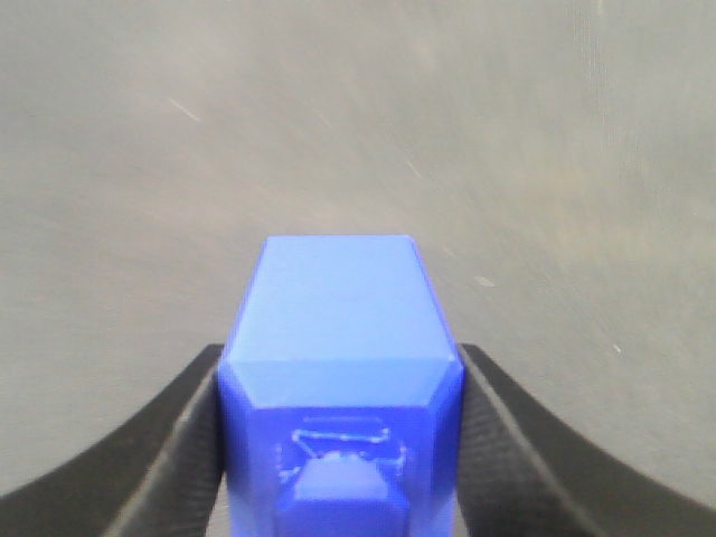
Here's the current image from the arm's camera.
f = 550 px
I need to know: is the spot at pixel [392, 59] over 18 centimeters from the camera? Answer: Yes
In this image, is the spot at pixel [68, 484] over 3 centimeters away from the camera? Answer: Yes
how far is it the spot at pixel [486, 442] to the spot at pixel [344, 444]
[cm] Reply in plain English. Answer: I'd say 2.4 centimeters.
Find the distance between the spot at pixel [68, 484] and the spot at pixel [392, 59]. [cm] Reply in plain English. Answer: roughly 35.6 centimeters
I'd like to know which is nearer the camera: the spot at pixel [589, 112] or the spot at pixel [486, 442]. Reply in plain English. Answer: That would be the spot at pixel [486, 442].
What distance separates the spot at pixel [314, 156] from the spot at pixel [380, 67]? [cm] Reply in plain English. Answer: Best guess: 8.0 centimeters.
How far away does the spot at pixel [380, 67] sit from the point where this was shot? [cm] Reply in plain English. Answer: It's roughly 38.0 centimeters from the lens.
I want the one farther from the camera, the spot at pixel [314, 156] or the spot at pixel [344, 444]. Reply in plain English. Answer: That's the spot at pixel [314, 156].
